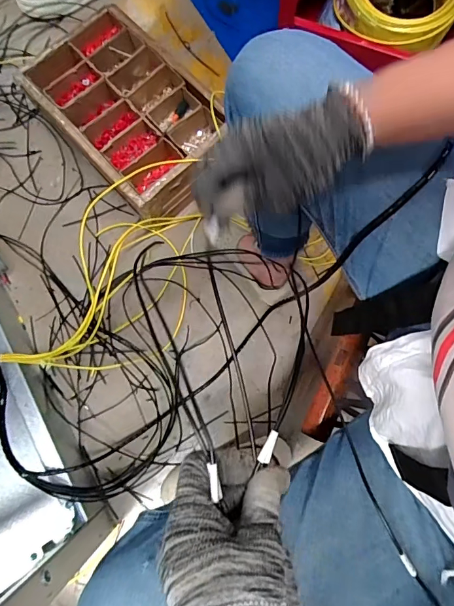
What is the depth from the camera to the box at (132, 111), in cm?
80.7
